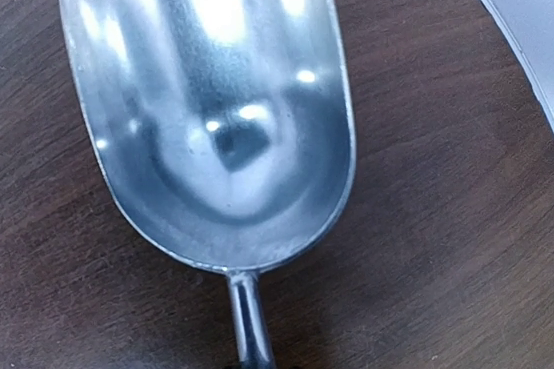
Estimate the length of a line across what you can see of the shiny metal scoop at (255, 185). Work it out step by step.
Real size ≈ 6.9 cm
Edge pixels: (119, 208), (354, 169)
Size in the image = sqrt((354 - 119)^2 + (208 - 169)^2) = 238 px
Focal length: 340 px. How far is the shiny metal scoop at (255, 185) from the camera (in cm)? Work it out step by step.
Distance = focal length * real size / size in the image = 340 * 6.9 / 238 = 9.9 cm
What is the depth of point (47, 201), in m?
0.10
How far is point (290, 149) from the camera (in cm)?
9.5
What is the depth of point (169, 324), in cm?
10.4
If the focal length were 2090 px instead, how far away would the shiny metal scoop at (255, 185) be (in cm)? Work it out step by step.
Distance = focal length * real size / size in the image = 2090 * 6.9 / 238 = 60.6 cm
